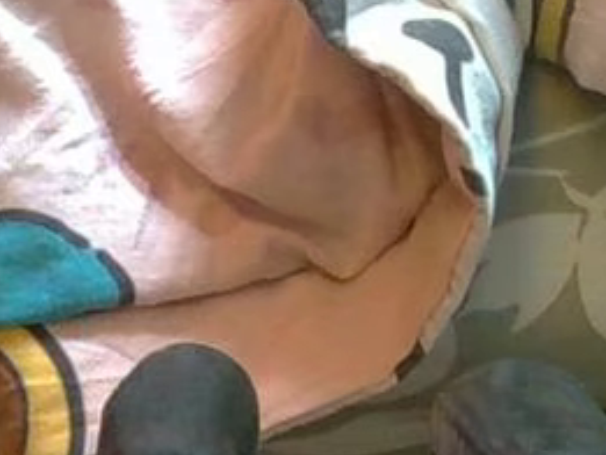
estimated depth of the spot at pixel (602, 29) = 26.9 cm
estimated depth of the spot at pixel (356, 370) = 25.7 cm
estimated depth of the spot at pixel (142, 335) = 26.4 cm
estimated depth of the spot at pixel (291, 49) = 28.1 cm
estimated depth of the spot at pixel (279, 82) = 27.8 cm
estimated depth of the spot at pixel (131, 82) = 28.5 cm
